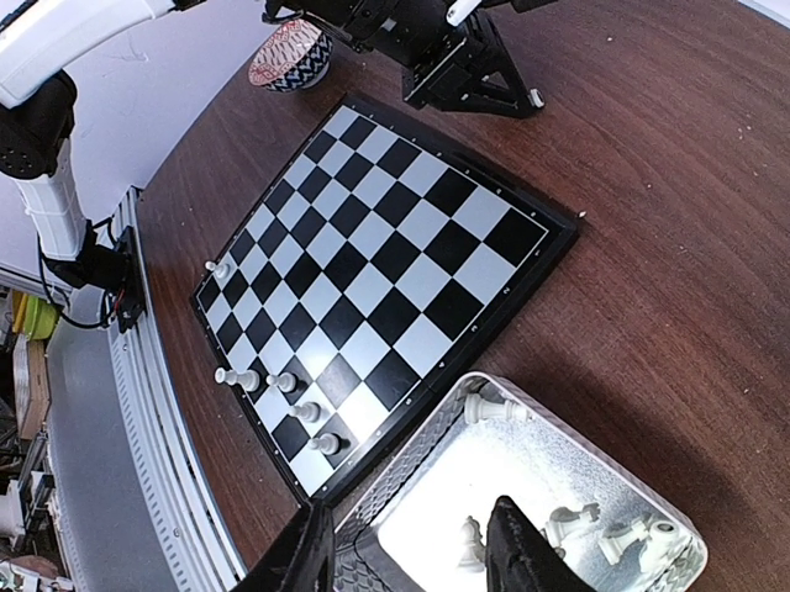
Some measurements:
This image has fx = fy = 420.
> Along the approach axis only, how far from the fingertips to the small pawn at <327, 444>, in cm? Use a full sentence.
The approach depth from the fingertips to the small pawn at <327, 444> is about 15.4 cm.
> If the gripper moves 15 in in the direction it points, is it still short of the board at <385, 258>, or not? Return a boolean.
False
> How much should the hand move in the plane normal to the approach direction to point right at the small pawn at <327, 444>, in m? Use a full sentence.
To line the gripper up with the small pawn at <327, 444> in its own frame, it should move 0.055 m left and 0.127 m down.
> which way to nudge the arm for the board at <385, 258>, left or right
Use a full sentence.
Relative to my fingers, the board at <385, 258> is on my left.
